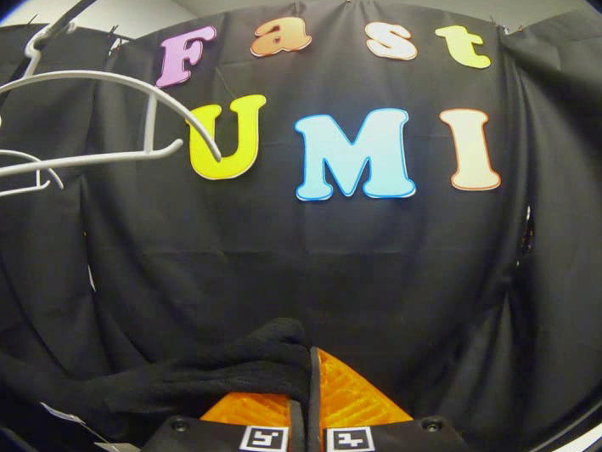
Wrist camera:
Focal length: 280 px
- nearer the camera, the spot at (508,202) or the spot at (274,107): the spot at (508,202)
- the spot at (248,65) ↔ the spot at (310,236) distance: 73.1cm
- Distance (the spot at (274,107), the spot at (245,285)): 64.8cm
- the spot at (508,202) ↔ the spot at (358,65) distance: 68.2cm
